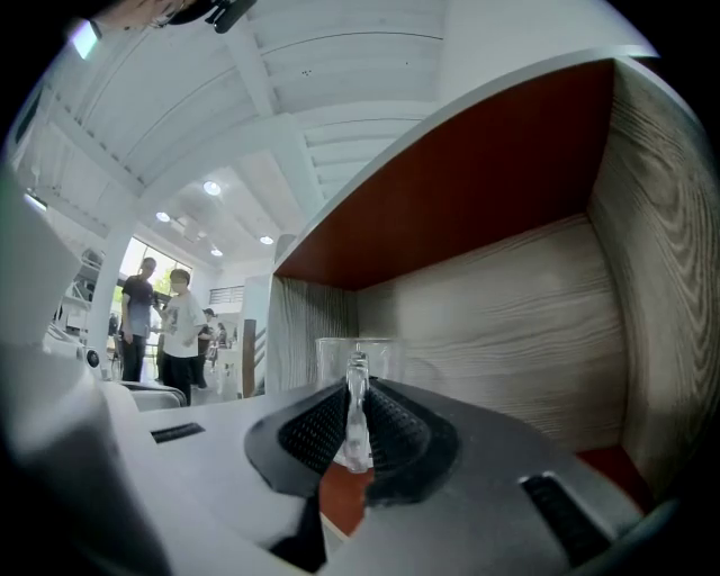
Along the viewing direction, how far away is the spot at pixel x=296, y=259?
About 6.1 inches.
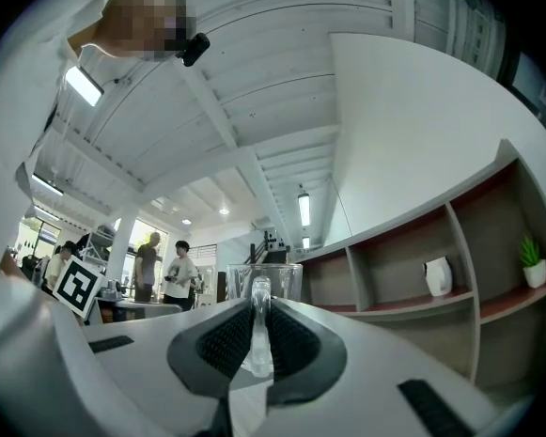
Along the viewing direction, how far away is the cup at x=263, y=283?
About 3.9 inches.
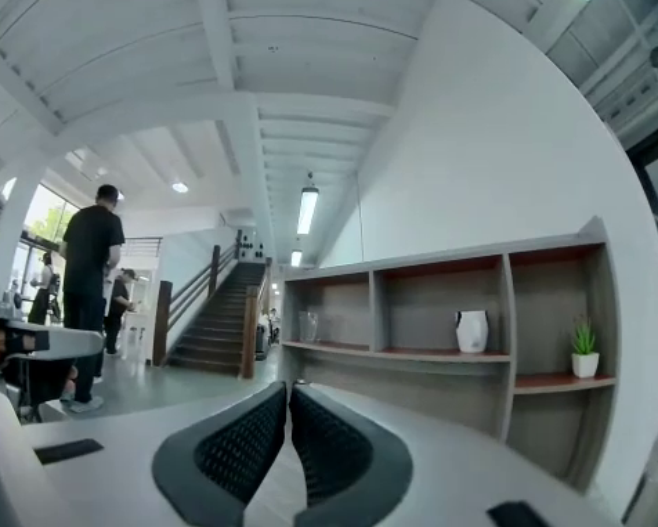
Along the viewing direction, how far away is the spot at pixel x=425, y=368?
About 20.2 inches.
